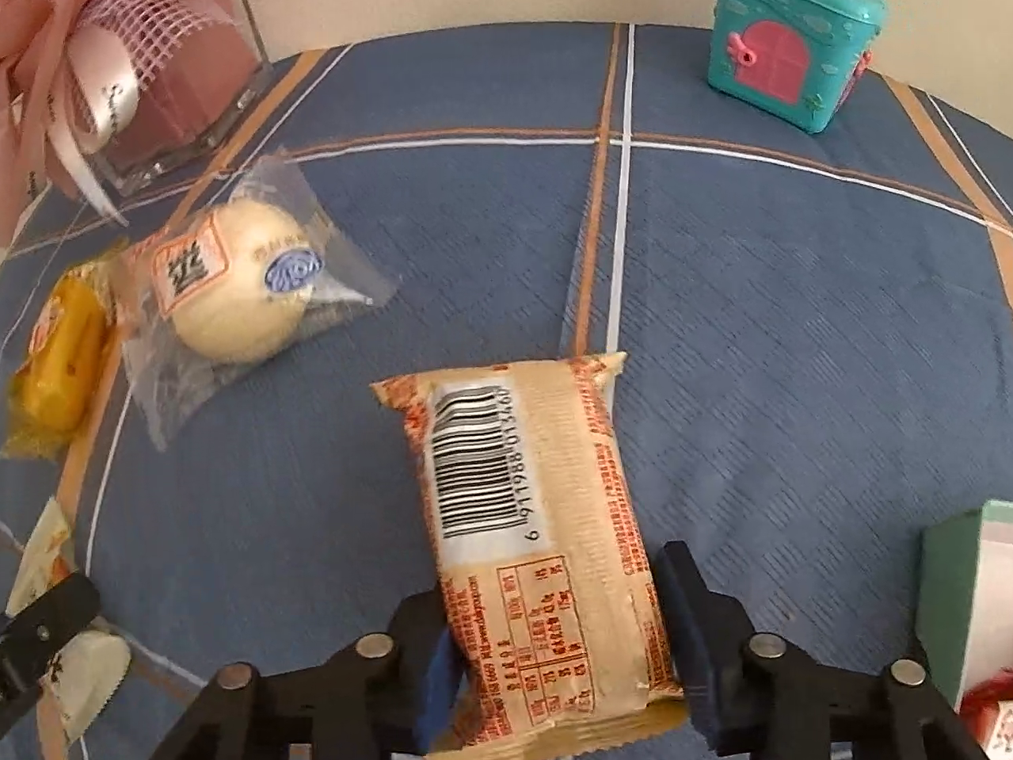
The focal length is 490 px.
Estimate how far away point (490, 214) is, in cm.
16.7
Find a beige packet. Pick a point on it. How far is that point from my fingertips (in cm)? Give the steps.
Where the fingertips would meet: at (568, 558), depth ≈ 12.9 cm
Beige packet: at (533, 541), depth ≈ 9.7 cm
Forward = object depth − fingertip depth = 9.7 − 12.9 = -3.2 cm
Right of the fingertips ≈ -0.7 cm
Down from the fingertips ≈ -1.3 cm
Total distance = √(forward² + right² + down²) = √((-3.2)² + (-0.7)² + (-1.3)²) = 3.5 cm
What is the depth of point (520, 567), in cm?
9.4
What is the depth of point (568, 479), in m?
0.104
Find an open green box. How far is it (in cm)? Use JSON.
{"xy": [953, 581], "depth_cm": 9.9}
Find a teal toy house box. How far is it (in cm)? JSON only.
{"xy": [786, 42], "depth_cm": 15.8}
